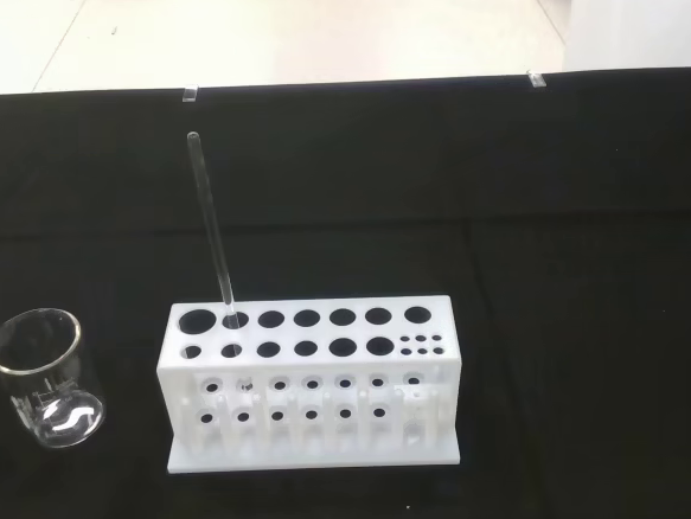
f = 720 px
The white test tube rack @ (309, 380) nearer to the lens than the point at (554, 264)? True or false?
True
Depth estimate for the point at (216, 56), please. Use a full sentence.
Measured from the camera, the point at (216, 56) is 262.0cm away.
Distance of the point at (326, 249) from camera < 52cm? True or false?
False
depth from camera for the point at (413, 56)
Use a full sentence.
In camera coordinates, the point at (413, 56) has a depth of 262.5cm.
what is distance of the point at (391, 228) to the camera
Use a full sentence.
Seen from the camera, the point at (391, 228) lies at a depth of 80.6cm.
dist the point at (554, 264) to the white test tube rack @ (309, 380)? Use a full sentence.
From the point at (554, 264) to the white test tube rack @ (309, 380) it is 33.1cm.
